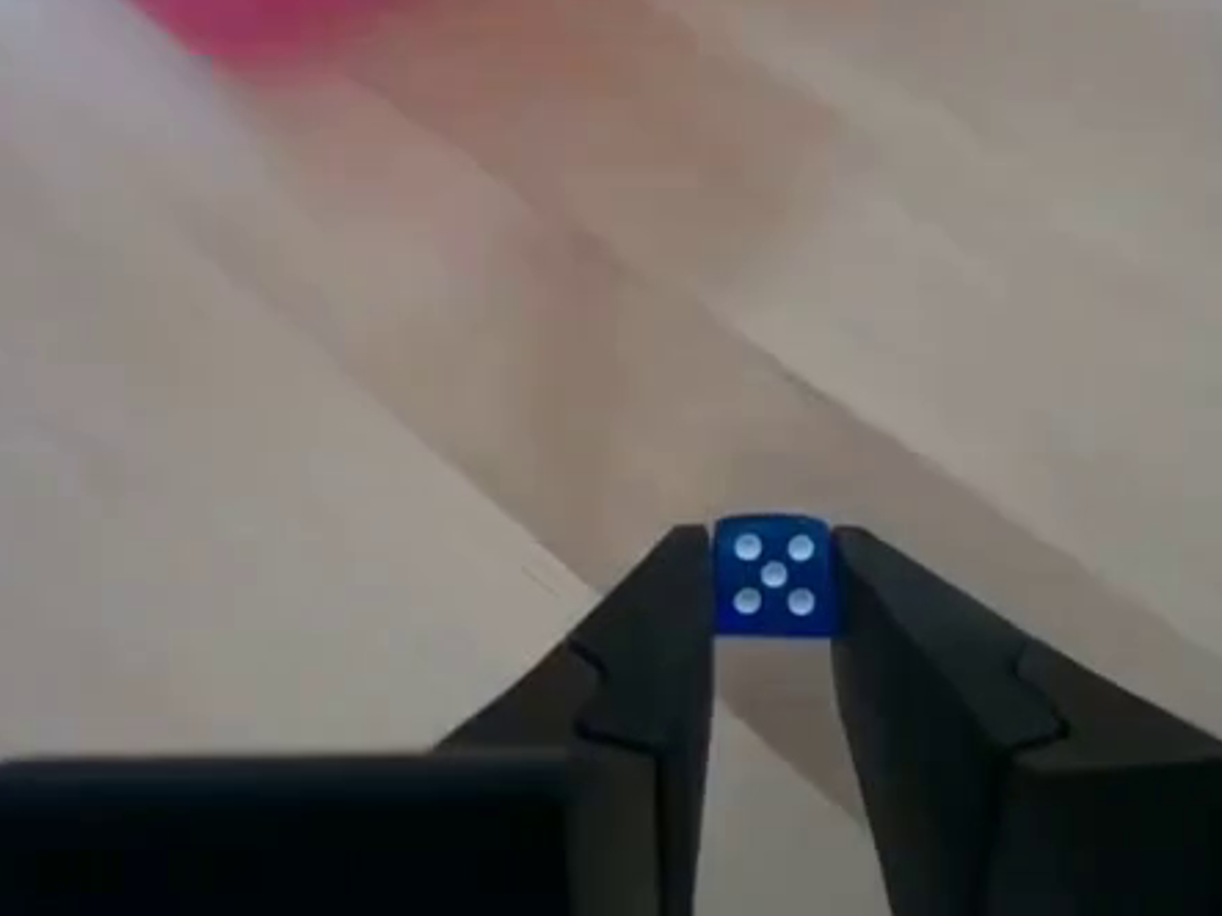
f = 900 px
I'm curious how wide the small blue die is. No need to be exact. Say it as you would aloud. twelve millimetres
